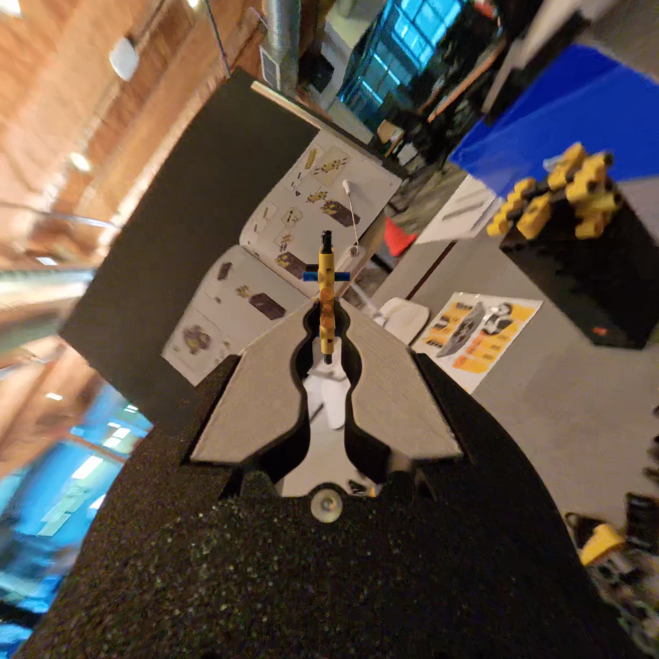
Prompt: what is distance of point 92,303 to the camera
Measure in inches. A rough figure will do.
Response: 16 inches.

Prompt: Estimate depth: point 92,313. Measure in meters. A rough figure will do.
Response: 0.39 meters.

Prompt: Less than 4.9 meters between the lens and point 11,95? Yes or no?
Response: Yes.

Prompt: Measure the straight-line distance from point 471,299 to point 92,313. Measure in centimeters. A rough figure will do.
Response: 51 centimeters.

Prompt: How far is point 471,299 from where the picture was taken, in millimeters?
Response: 328 millimeters.

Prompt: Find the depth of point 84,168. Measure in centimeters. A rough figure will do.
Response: 329 centimeters.

